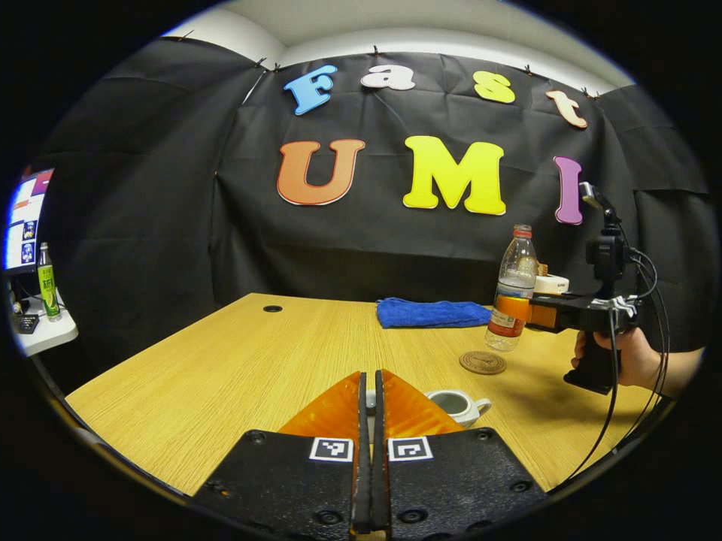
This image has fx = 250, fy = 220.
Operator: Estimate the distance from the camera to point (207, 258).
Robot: 28.9 inches
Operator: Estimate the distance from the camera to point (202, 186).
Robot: 26.4 inches
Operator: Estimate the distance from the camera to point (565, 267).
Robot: 25.3 inches
